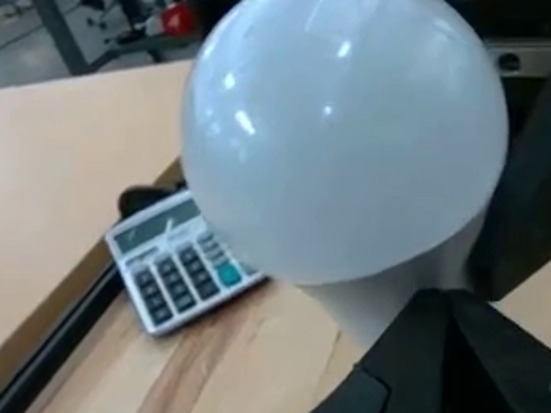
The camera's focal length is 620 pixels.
closer: pixel [23, 381] or pixel [339, 247] = pixel [339, 247]
lens-to-pixel [322, 52] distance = 98mm
line length pixel [512, 171] to pixel [322, 52] = 46mm
depth at pixel [512, 171] = 115mm
camera depth of pixel [434, 84] = 96mm
camera range to pixel [118, 258] = 625mm
pixel [256, 10] distance from viewpoint = 107mm
